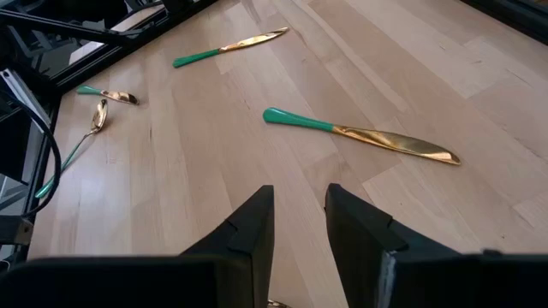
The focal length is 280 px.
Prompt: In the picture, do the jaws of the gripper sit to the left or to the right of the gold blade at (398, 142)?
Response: left

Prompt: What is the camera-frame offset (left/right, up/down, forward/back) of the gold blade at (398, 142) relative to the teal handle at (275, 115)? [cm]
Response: right by 12.8 cm, down by 3.8 cm and back by 7.7 cm

